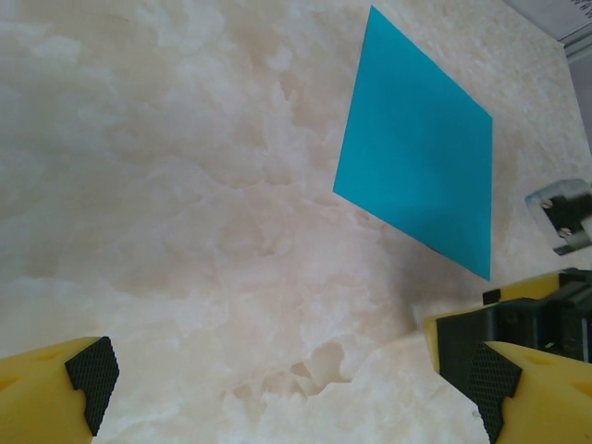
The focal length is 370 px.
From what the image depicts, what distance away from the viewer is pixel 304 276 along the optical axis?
22.5cm

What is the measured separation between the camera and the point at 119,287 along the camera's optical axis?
16.7 centimetres

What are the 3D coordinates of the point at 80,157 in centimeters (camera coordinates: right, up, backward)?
(-9.8, 3.2, -16.9)

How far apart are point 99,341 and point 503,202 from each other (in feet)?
1.345

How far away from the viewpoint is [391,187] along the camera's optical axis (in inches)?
11.37

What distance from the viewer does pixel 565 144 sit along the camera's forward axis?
52.8 centimetres

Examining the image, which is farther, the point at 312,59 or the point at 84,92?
the point at 312,59

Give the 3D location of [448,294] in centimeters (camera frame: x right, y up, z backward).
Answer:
(13.1, -5.8, -30.0)

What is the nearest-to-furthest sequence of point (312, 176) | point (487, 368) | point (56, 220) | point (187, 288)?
1. point (487, 368)
2. point (56, 220)
3. point (187, 288)
4. point (312, 176)

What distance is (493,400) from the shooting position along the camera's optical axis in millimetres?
85

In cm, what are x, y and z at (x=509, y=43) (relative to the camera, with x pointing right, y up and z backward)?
(29.9, 24.7, -49.1)

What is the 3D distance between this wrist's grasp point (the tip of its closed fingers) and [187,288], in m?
0.104

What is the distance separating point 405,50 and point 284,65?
154 millimetres

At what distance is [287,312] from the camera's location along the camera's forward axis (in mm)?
213

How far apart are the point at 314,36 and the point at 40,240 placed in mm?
231

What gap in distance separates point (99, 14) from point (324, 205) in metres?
0.167

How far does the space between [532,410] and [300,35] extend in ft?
0.876

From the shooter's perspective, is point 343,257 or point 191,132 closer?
point 191,132

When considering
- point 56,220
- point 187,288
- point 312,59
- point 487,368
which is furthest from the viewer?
point 312,59

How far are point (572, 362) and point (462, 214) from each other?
282mm

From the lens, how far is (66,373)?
76 millimetres

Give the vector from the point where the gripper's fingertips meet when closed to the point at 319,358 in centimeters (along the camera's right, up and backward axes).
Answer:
(1.7, -4.6, -12.5)

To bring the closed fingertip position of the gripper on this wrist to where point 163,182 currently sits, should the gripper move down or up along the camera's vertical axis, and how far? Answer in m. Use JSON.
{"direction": "up", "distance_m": 0.056}

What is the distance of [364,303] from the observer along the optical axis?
0.812ft

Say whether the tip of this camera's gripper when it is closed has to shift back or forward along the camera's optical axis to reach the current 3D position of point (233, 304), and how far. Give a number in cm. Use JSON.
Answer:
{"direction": "forward", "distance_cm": 10.2}

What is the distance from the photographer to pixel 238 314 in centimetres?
19.6

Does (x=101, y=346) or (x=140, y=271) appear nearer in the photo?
(x=101, y=346)
